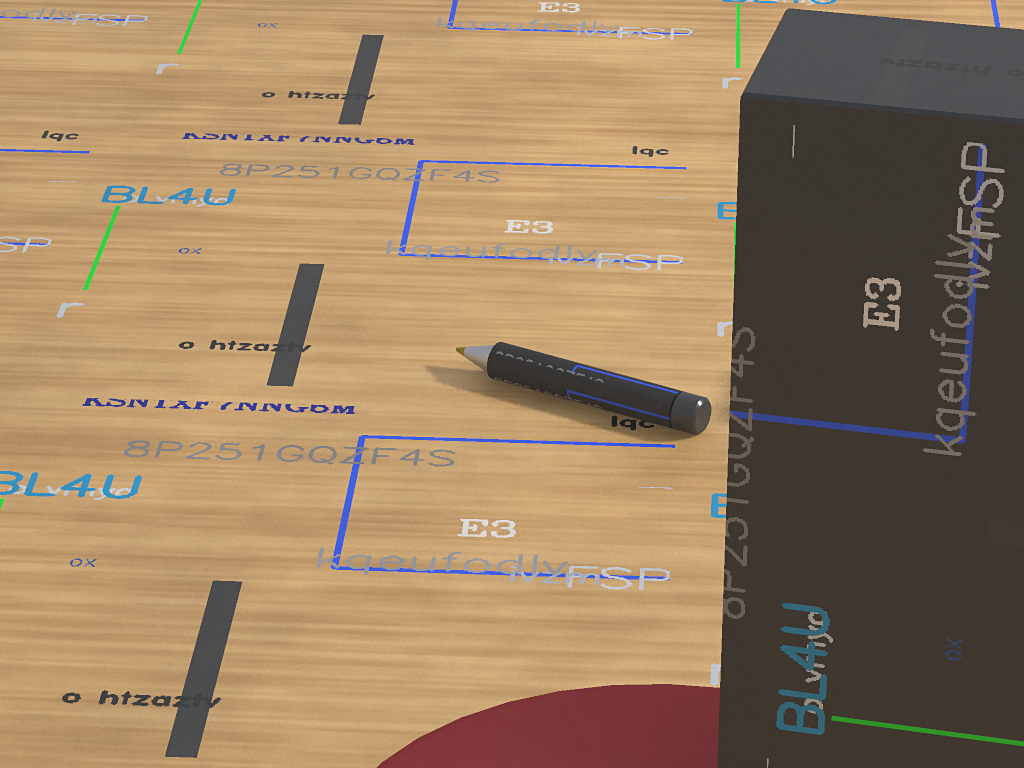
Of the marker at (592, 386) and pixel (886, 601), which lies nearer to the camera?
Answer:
Pixel (886, 601).
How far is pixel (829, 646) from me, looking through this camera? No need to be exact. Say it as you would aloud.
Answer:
Seven hundred sixty-three millimetres.
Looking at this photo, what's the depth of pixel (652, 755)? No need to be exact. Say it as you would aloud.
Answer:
One thousand fifty-three millimetres.
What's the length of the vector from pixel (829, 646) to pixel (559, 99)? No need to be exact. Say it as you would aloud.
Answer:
Eight hundred ten millimetres.
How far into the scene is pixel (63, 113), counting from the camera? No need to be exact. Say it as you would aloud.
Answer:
One thousand five hundred thirty-five millimetres.
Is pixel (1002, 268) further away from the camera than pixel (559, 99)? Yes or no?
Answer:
No.
